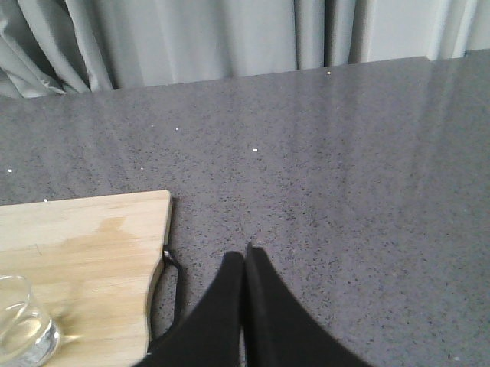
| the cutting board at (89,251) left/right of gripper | left |
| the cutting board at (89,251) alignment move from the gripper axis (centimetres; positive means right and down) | [-15.3, 12.9] |
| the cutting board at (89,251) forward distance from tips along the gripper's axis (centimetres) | 22.4 |
